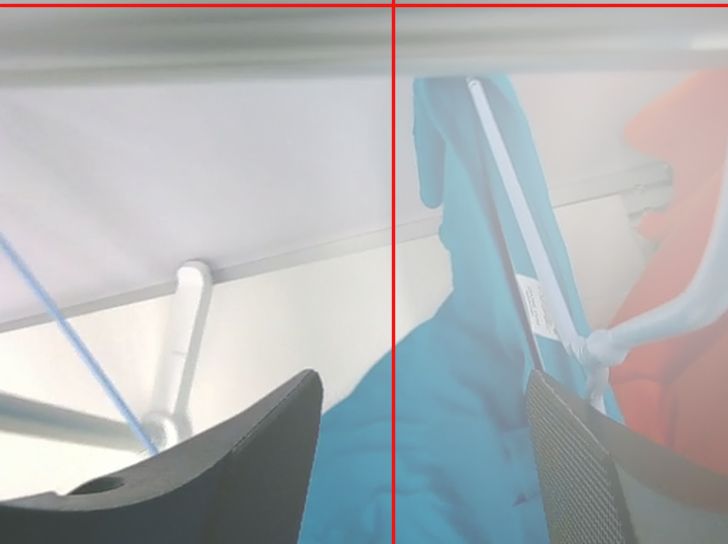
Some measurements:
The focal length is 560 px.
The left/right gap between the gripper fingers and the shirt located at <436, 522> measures 7 mm to the right.
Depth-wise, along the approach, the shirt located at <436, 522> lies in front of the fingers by 82 mm.
